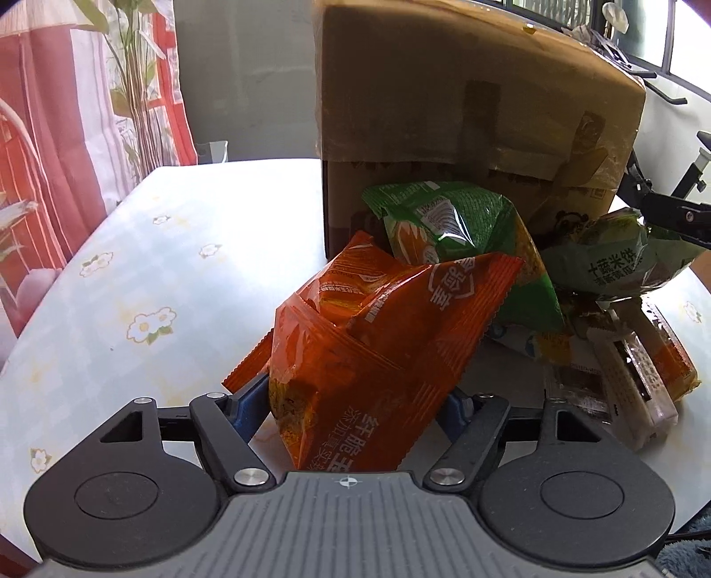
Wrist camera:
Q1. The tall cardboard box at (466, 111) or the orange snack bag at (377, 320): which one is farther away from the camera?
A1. tall cardboard box

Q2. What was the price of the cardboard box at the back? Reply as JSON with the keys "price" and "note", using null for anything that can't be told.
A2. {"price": null, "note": "The price can't be told from the photo."}

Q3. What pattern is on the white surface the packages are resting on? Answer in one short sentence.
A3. It has a scattered pattern of small pale flowers.

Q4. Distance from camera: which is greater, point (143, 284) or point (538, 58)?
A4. point (143, 284)

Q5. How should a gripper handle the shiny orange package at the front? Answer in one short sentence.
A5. Grip it gently so the thin wrapper and whatever is inside don't get crushed.

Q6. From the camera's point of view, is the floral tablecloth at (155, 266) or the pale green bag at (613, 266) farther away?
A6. floral tablecloth

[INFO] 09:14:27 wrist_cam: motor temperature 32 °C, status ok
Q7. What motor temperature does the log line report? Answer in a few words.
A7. 32 °C

